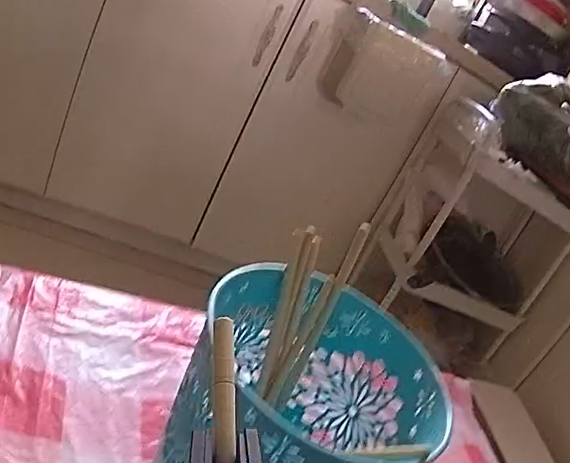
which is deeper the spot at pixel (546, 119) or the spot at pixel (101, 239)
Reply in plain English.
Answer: The spot at pixel (101, 239) is the more distant one.
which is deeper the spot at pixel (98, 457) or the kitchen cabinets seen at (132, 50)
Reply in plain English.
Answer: The kitchen cabinets seen at (132, 50) is the more distant one.
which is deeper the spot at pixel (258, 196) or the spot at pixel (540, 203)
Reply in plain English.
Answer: The spot at pixel (258, 196) is the more distant one.
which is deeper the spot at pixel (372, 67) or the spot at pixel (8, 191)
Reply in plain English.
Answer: The spot at pixel (8, 191) is the more distant one.
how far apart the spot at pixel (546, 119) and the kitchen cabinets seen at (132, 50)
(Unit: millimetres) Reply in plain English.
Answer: Roughly 836 millimetres in a straight line.
